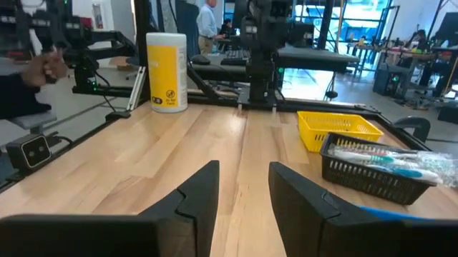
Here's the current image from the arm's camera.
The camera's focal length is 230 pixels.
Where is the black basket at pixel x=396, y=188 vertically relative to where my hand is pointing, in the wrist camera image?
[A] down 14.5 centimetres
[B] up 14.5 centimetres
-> A
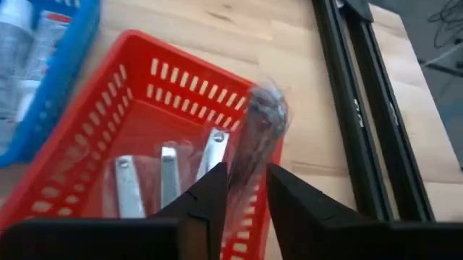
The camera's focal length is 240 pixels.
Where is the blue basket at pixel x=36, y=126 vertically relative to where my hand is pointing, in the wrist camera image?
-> up 1.6 centimetres
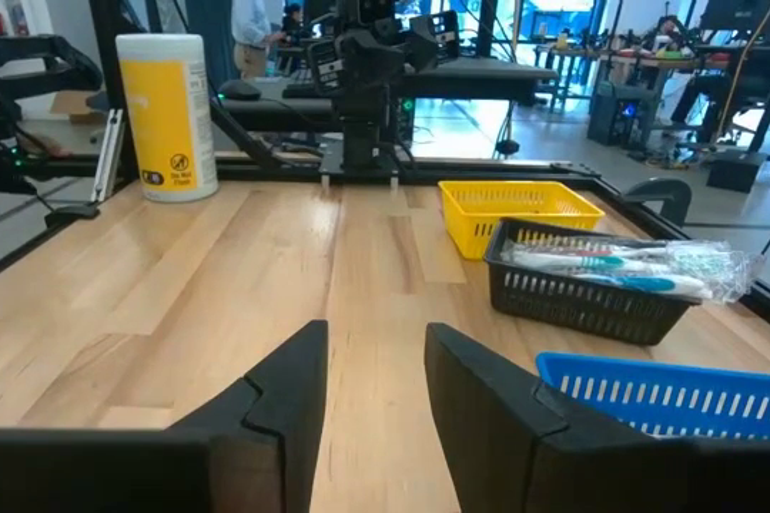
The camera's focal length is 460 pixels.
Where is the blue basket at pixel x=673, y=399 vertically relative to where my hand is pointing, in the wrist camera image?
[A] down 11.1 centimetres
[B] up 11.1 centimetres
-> A
